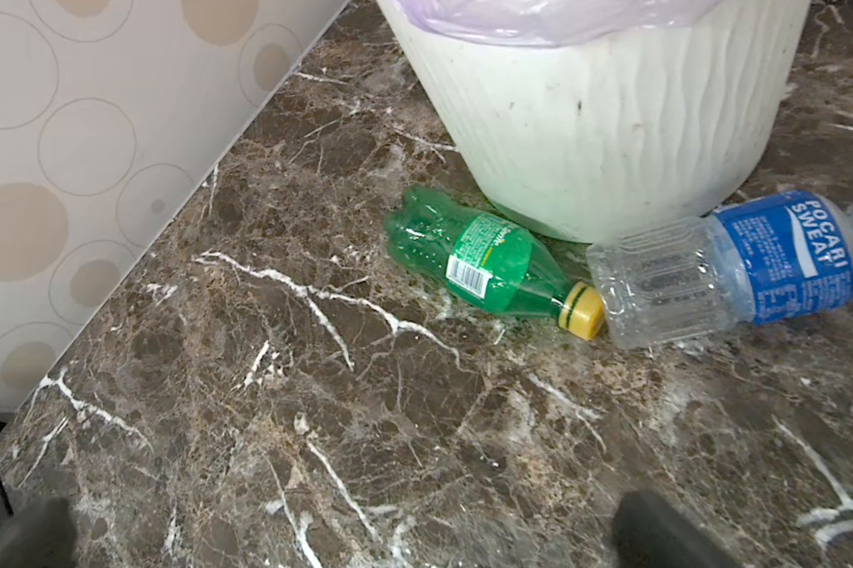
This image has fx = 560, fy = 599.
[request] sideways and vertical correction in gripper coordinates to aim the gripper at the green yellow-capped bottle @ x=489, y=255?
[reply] right: 9.9 centimetres / down: 10.6 centimetres
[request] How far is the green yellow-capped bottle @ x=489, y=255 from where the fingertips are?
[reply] 29.2 centimetres
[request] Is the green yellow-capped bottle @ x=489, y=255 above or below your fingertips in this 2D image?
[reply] above
